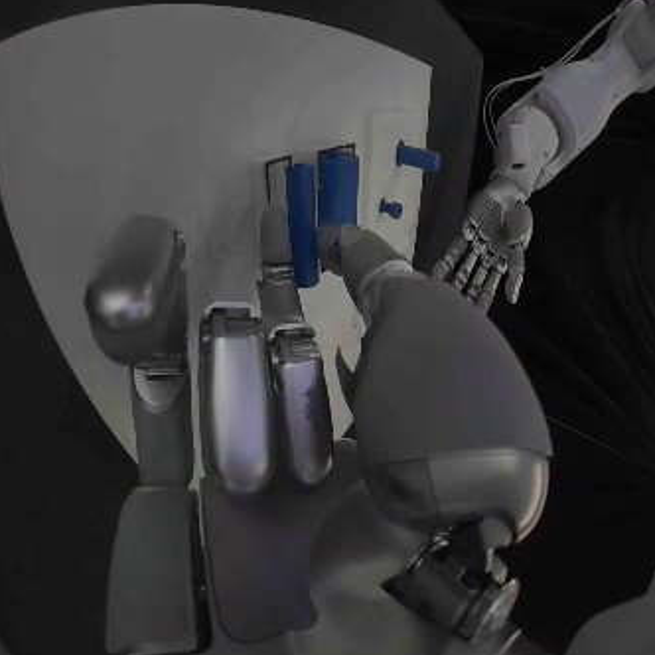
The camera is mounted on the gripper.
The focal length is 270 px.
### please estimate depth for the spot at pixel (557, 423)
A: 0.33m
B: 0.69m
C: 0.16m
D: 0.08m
B

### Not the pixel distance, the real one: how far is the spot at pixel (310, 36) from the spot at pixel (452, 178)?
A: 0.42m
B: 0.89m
A

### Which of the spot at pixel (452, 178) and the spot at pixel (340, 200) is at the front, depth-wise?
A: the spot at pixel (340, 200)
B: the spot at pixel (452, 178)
A

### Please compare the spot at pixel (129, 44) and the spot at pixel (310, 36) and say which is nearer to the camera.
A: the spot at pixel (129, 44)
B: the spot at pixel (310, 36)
A

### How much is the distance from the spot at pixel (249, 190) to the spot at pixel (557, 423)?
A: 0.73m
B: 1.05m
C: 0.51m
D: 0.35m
B

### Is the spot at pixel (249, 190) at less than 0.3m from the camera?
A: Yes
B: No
A

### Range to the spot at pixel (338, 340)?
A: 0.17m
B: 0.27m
B

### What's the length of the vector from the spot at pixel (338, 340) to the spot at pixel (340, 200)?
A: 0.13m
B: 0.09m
A

